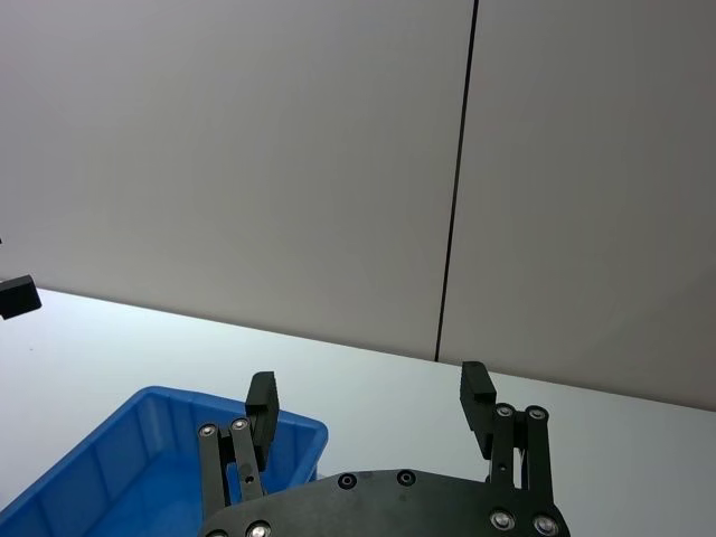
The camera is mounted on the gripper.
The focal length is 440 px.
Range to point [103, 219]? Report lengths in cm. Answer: Maybe 65.4 cm.
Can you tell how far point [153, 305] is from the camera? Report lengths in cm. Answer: It's about 68.6 cm away.
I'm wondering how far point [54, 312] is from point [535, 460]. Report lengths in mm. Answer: 726 mm
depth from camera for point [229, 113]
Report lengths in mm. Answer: 533 mm from the camera.
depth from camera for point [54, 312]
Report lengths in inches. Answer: Somewhere near 25.7 in.
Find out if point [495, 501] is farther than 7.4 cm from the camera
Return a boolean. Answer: True
